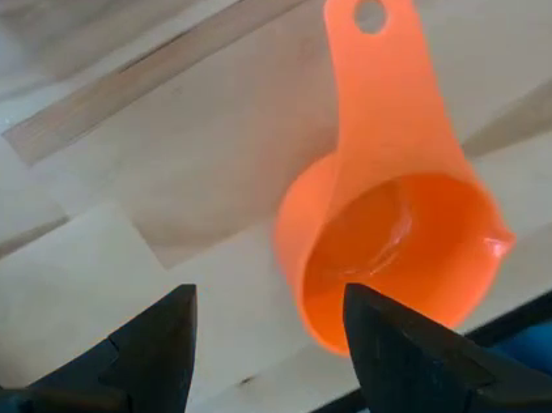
In the gripper's forward direction, the gap from the tips to the orange cup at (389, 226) measures 9 centimetres.
To be in line with the orange cup, the fingertips should slide 6 centimetres to the right.
